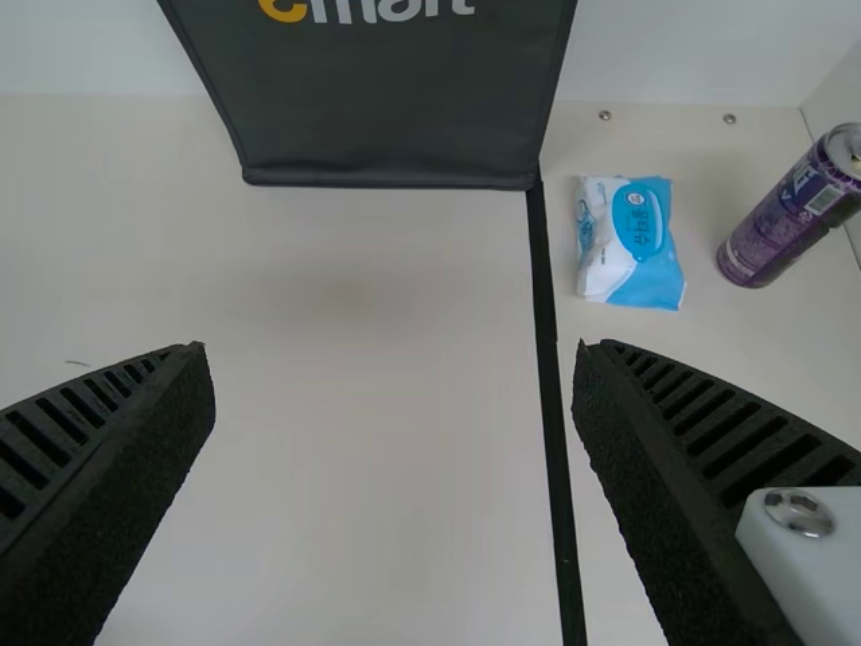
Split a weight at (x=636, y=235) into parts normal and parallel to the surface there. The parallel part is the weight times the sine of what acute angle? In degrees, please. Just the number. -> 6
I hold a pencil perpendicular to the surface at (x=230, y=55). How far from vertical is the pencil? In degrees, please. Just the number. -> 89
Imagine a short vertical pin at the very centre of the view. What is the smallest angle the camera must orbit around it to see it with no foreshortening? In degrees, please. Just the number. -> 65
